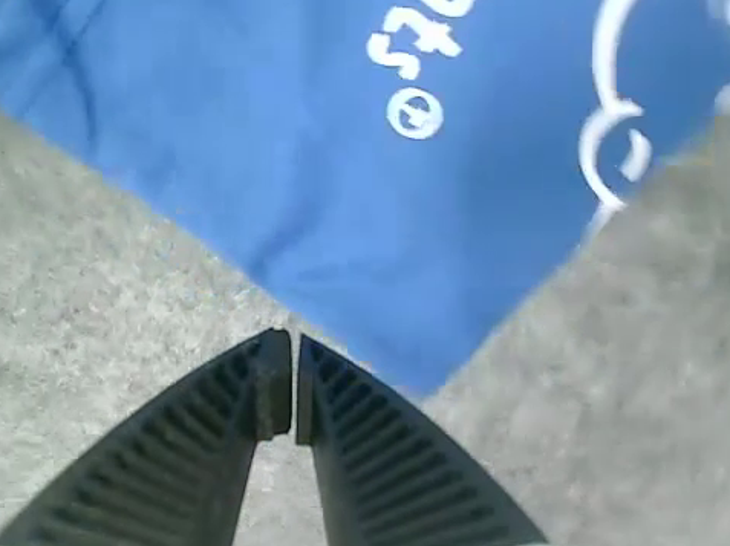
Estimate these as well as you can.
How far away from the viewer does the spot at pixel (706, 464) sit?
~26.2 centimeters
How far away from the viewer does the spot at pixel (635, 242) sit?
~22.5 centimeters
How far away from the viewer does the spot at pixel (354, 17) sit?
~17.2 centimeters
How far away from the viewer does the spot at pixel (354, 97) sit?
~18.0 centimeters
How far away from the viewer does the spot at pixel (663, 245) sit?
~22.6 centimeters
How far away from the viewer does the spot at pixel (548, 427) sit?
~25.3 centimeters
